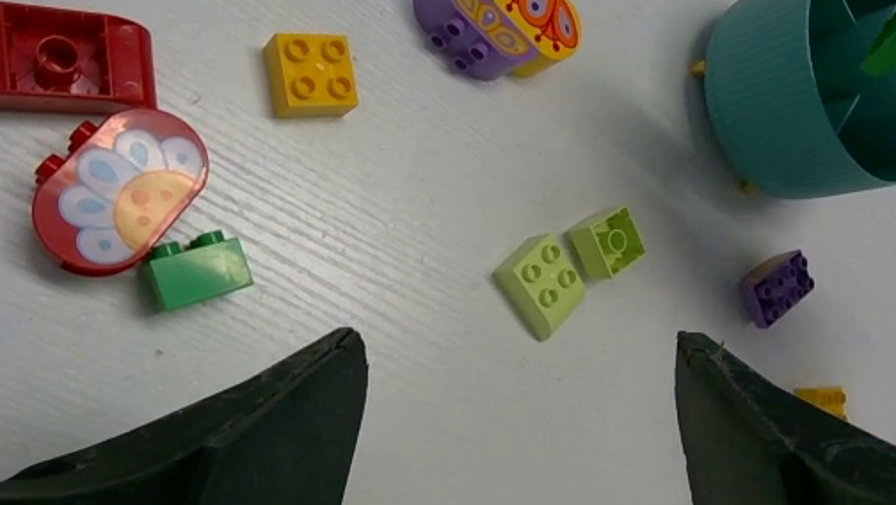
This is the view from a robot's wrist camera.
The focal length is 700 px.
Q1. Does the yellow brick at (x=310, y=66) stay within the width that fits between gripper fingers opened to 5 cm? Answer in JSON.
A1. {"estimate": true}

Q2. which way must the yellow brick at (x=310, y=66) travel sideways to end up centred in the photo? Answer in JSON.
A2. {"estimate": "right"}

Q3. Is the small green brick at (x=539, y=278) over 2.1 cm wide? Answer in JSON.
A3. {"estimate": true}

